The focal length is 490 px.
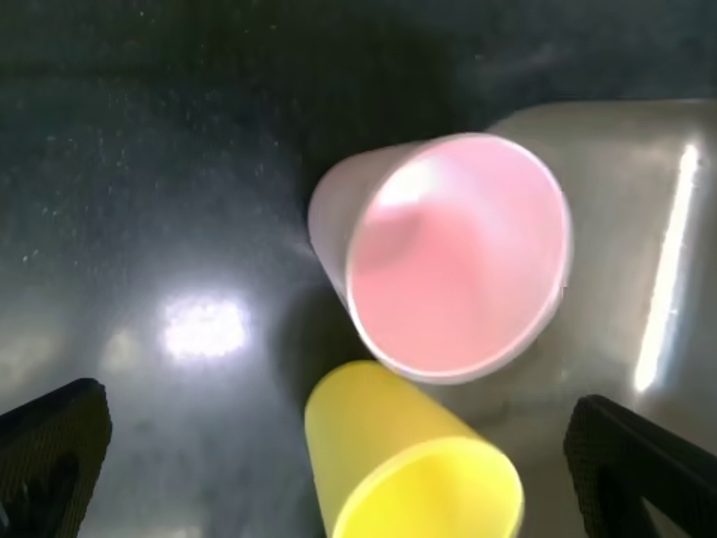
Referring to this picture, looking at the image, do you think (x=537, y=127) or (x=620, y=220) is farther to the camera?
(x=620, y=220)

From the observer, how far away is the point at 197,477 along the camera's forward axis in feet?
0.74

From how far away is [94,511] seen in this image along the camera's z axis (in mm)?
209

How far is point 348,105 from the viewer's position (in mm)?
210

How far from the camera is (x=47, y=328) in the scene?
18.3cm

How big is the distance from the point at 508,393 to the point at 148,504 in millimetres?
203

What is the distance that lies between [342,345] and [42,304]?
133mm

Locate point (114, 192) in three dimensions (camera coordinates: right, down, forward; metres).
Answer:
(-0.095, -0.030, 0.180)

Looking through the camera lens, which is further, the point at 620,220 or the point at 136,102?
the point at 620,220

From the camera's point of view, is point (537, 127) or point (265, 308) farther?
point (537, 127)

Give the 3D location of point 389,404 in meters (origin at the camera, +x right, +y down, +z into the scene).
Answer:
(0.012, 0.054, 0.195)

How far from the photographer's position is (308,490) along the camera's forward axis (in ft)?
0.83

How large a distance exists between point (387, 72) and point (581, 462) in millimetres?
172

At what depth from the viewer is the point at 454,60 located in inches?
8.85

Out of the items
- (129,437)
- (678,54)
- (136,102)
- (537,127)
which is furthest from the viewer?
(678,54)

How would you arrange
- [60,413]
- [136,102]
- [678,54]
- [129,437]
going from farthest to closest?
1. [678,54]
2. [129,437]
3. [136,102]
4. [60,413]

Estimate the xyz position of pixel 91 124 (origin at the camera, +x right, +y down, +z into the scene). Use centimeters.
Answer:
(-9.9, -5.4, 17.1)

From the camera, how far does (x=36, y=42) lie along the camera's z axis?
15.8cm

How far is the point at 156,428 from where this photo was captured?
211 mm

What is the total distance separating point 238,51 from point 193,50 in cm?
1.7

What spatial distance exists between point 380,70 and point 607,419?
170mm

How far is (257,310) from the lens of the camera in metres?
0.22

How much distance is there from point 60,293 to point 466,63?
20.3 cm
